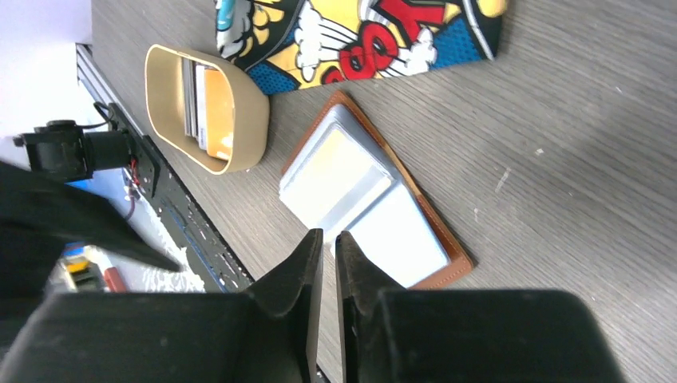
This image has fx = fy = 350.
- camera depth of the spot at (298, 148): 305 mm.
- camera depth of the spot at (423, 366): 31 mm.
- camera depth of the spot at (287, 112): 310 mm.
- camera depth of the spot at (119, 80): 583 mm.
